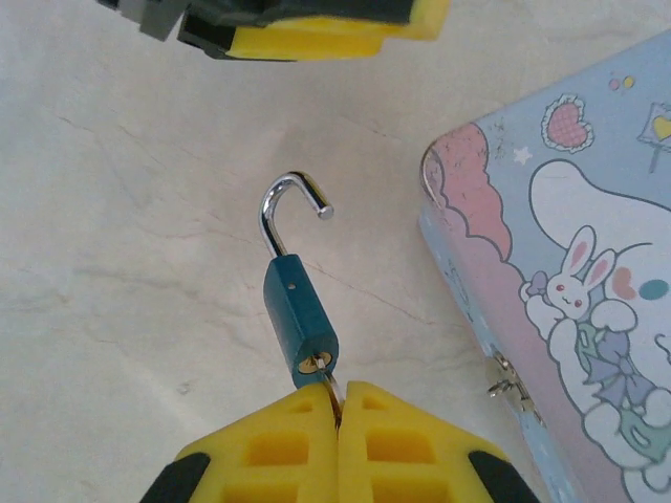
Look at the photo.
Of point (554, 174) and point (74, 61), point (554, 174) is higher.
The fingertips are 4.4 in off the table.
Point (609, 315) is 2.9 in above the table.
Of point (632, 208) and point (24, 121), point (24, 121) is lower.
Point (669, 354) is 2.9 in above the table.
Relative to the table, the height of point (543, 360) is 2.9 in.
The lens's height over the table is 8.2 in.
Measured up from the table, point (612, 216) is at 2.9 in.
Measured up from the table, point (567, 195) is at 2.9 in.
